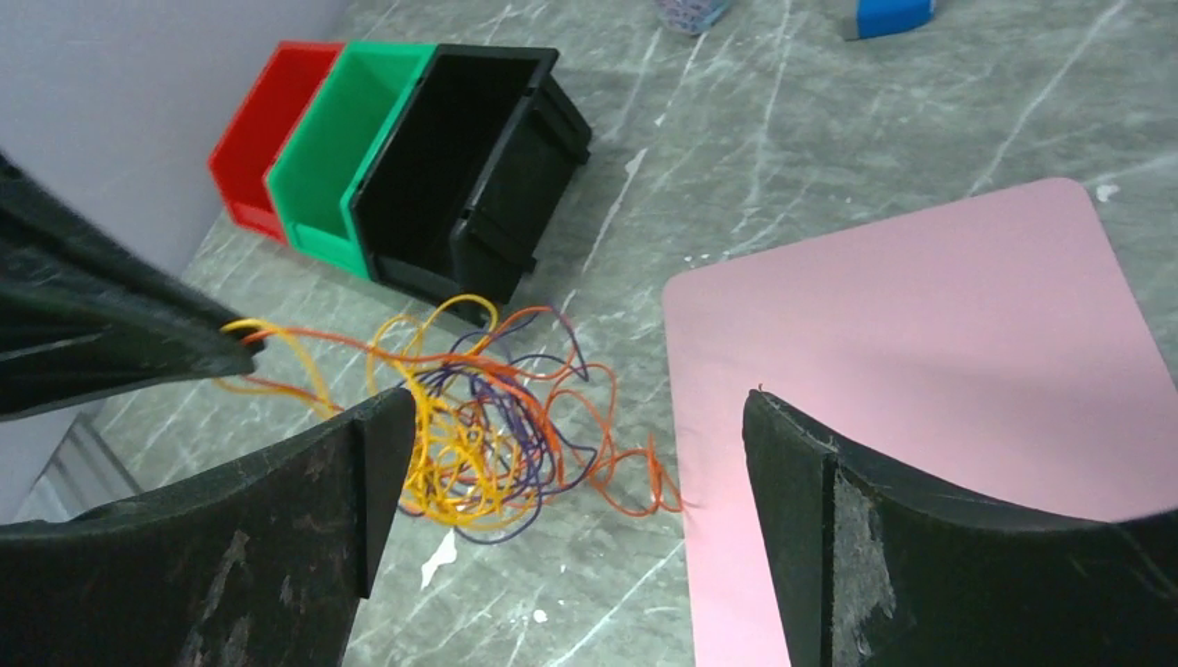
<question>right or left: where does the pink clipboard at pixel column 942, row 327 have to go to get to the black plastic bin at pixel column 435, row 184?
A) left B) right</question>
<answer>A</answer>
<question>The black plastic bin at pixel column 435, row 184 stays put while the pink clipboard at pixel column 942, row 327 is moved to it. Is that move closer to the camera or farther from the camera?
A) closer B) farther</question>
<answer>B</answer>
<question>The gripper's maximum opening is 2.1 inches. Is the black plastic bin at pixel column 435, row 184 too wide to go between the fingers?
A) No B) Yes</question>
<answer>B</answer>
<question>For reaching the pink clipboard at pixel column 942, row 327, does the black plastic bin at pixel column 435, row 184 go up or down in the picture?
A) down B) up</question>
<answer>A</answer>
